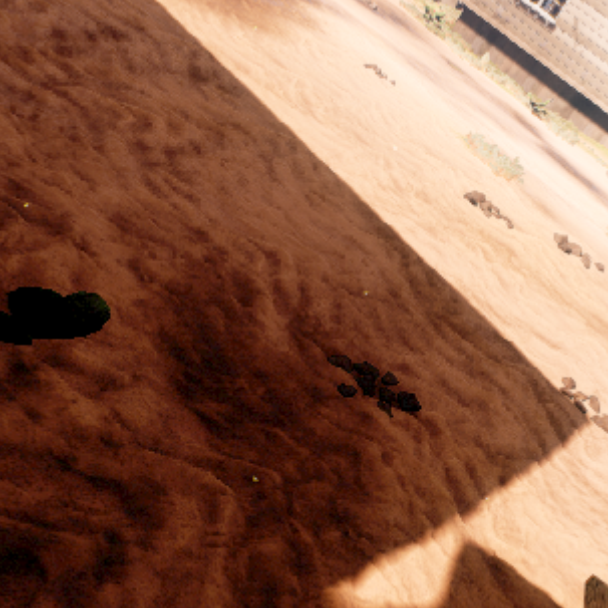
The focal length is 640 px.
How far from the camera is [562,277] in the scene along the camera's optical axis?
652 centimetres

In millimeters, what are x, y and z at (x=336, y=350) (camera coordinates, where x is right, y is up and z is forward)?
(186, -257, 3403)

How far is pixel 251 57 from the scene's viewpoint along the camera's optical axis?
711 centimetres

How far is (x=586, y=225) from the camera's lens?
9.15m

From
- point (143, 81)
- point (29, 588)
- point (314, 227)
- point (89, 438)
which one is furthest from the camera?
point (143, 81)

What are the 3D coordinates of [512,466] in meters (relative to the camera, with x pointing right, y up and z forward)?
(1.15, -0.89, 3.31)

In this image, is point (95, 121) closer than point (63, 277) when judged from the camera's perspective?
No

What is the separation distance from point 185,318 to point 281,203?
198 cm

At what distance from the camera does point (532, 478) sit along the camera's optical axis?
3354 mm

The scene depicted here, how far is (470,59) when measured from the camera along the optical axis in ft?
56.3

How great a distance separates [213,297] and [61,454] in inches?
52.5

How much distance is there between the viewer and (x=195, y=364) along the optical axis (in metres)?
2.60

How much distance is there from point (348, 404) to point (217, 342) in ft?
2.21

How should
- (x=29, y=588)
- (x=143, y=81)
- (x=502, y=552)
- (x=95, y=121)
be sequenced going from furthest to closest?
(x=143, y=81) > (x=95, y=121) > (x=502, y=552) > (x=29, y=588)

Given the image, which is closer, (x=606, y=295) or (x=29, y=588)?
(x=29, y=588)

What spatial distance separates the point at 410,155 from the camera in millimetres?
7284

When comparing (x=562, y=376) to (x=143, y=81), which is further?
(x=143, y=81)

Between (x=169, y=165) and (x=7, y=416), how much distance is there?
8.38 feet

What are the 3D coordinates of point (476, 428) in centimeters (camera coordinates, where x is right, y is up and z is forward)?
(99, -71, 350)

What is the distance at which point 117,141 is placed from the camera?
404 cm

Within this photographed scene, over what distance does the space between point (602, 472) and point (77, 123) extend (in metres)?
3.75

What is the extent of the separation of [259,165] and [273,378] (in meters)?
2.49

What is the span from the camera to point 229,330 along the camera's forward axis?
300cm
